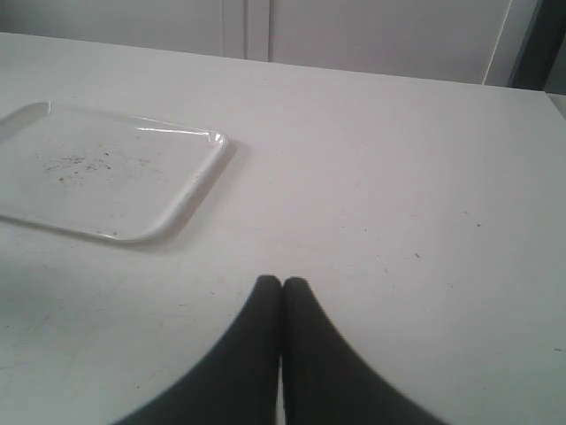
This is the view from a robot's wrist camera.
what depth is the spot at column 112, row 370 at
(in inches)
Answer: 10.2 inches.
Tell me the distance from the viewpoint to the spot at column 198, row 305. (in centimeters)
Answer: 29.9 centimeters.
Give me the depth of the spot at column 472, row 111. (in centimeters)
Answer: 57.8 centimeters.
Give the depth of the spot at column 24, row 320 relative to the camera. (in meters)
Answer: 0.283 meters.
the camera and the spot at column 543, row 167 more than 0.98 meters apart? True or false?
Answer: False.
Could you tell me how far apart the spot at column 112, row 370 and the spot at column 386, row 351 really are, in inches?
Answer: 6.5 inches.
